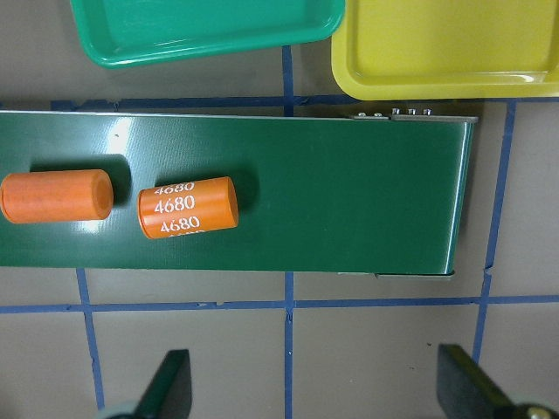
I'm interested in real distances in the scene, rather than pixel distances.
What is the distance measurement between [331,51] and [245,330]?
0.335 metres

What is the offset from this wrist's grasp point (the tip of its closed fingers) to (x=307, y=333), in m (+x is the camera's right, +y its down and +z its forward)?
(0.021, 0.095, 0.342)

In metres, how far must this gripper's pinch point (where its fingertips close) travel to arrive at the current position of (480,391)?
0.065

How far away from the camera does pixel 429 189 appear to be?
38.0cm

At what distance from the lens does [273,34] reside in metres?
0.379

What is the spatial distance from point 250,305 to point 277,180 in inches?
7.30

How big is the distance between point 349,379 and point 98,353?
1.050 feet

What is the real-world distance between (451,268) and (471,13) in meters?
0.254

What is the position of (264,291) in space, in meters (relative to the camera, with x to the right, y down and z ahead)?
(-0.020, 0.099, 0.486)

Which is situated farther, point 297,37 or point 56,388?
point 56,388

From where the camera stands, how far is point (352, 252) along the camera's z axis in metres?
0.397

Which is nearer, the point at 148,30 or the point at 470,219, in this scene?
the point at 148,30

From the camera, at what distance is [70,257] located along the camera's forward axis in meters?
0.398

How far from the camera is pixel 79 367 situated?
0.515 meters

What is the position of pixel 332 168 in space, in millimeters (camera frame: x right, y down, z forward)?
(47, -38, 373)

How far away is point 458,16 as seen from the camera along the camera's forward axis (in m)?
0.402

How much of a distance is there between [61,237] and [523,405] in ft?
1.312

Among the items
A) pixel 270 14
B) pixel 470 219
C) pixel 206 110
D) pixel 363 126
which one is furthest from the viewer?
pixel 470 219

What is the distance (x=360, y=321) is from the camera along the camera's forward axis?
498 mm

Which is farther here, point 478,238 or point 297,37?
point 478,238

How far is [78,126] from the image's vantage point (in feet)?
1.190

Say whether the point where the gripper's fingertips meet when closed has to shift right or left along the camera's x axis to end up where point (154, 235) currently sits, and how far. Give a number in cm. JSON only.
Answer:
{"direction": "left", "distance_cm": 12.7}

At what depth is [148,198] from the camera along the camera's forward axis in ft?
1.175

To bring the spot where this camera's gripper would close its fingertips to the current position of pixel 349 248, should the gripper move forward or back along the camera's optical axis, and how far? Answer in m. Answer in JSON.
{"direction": "forward", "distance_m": 0.235}

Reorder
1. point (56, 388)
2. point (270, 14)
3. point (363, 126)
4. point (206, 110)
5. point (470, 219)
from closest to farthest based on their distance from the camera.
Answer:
point (363, 126) → point (270, 14) → point (206, 110) → point (470, 219) → point (56, 388)

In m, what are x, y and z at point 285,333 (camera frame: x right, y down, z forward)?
(0.005, 0.153, 0.502)

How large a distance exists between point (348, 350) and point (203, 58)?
1.249 ft
